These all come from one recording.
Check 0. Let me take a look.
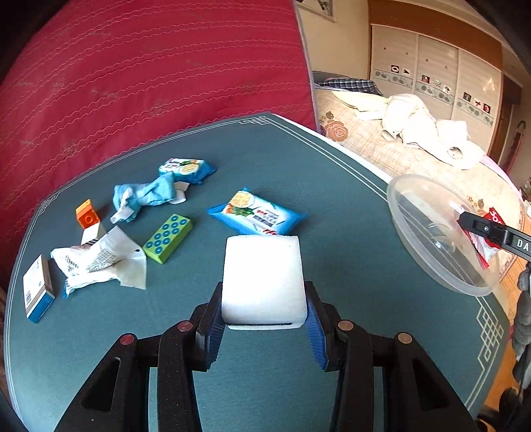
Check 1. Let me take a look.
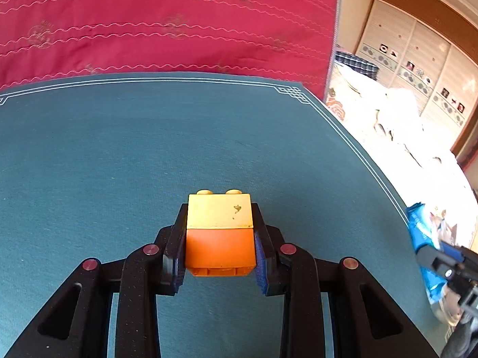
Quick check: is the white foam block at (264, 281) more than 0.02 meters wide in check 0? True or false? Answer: true
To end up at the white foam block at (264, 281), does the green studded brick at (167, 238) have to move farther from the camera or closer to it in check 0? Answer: closer
